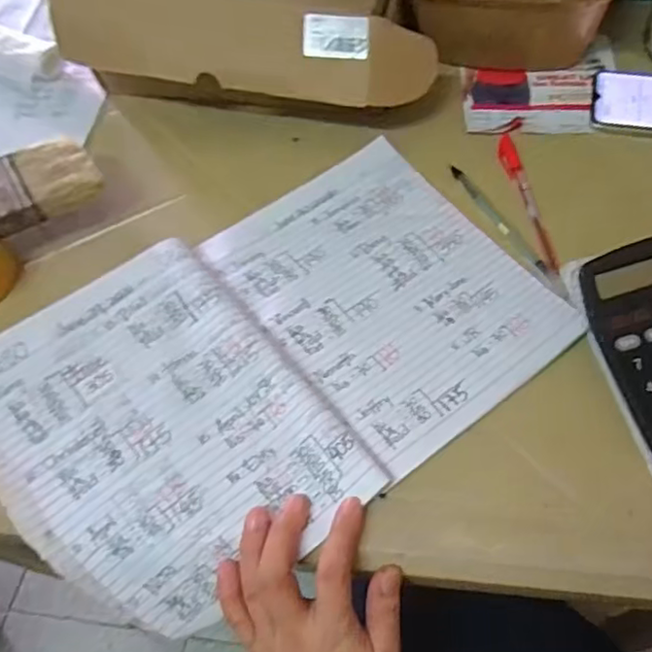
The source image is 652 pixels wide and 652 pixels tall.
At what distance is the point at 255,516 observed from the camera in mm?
387

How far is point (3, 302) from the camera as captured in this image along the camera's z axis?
1.773 ft

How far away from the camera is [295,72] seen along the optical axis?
1.742ft

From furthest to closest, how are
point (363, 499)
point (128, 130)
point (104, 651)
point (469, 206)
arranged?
point (104, 651) → point (128, 130) → point (469, 206) → point (363, 499)

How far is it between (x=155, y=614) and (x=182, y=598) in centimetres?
2.0

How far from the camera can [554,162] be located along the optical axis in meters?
0.55

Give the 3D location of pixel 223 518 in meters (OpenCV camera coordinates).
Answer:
(-0.061, 0.120, 0.397)

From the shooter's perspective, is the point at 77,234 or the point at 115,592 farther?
the point at 77,234

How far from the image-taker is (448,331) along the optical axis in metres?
0.45

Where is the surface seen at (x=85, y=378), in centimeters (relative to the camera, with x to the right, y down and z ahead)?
(-15.7, 3.7, 45.4)

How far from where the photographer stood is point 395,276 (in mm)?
482

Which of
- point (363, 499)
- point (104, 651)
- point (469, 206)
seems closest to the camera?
point (363, 499)

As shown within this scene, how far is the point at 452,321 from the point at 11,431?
30.2 centimetres

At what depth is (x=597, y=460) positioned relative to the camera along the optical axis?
0.38m

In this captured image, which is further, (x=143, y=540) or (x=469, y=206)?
(x=469, y=206)

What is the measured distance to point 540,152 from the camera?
0.55 metres

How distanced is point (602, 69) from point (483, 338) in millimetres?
315

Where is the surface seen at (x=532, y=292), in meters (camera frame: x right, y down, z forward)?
(0.155, -0.024, 0.453)

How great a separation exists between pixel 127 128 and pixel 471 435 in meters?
0.42

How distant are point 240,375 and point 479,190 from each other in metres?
0.25

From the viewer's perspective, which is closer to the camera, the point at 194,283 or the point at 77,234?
the point at 194,283

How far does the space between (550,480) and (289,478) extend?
0.548 ft

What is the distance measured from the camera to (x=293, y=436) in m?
0.41
